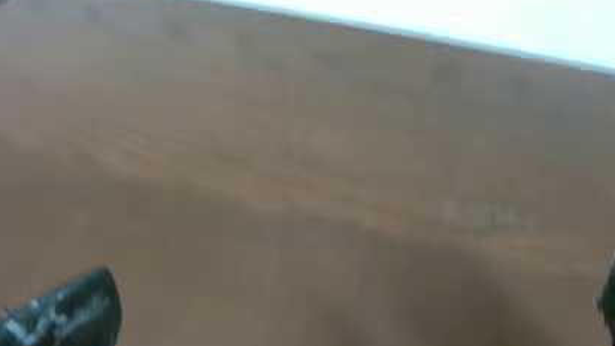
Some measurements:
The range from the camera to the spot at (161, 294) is 329 mm.
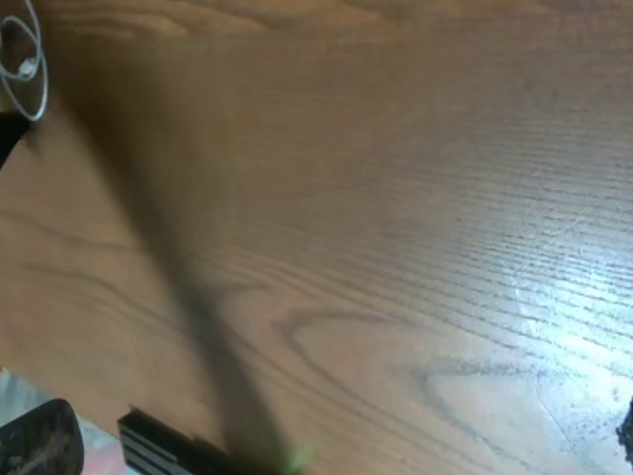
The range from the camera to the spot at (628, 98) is 236 mm.
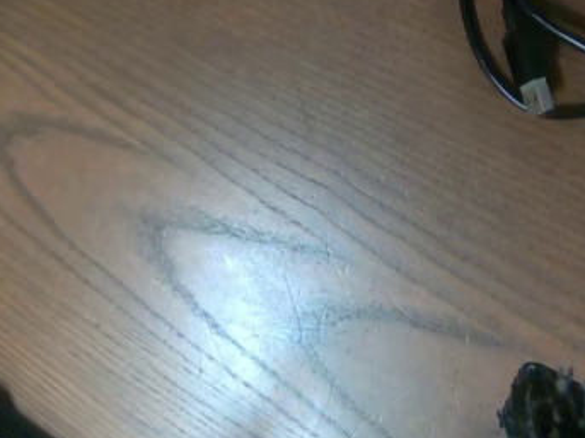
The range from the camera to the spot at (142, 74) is 277 mm.
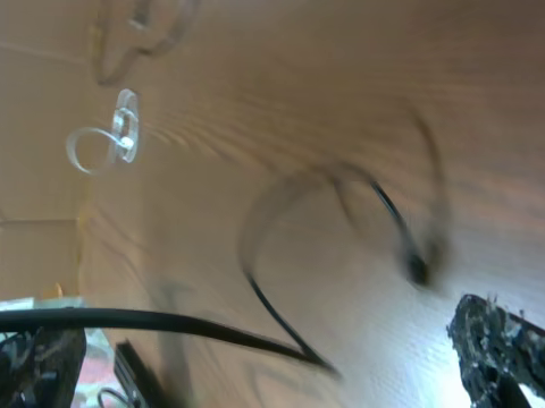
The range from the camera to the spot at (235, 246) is 420 mm.
